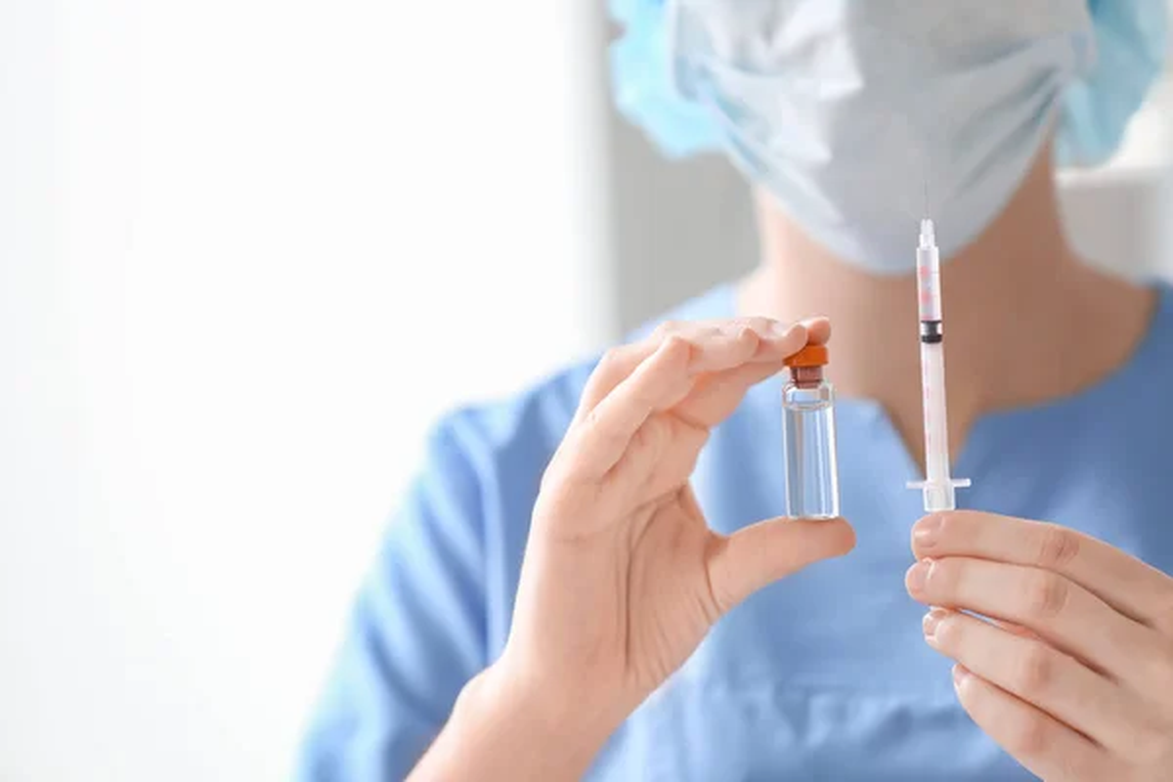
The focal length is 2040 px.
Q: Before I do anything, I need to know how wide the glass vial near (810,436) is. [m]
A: I'd estimate 0.017 m.
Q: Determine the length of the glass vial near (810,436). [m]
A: close to 0.058 m
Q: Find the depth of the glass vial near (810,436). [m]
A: It's roughly 0.688 m from the lens.
